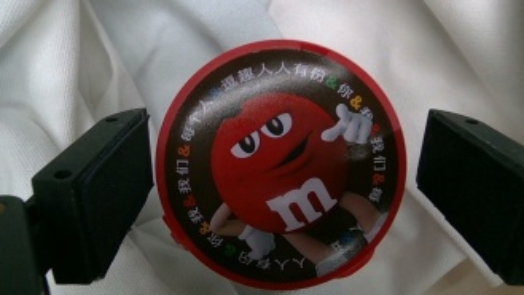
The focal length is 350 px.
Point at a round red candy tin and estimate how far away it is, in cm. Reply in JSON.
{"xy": [281, 182], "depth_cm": 8.5}
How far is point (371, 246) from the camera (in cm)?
8.8
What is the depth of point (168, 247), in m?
0.121
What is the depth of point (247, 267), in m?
0.088
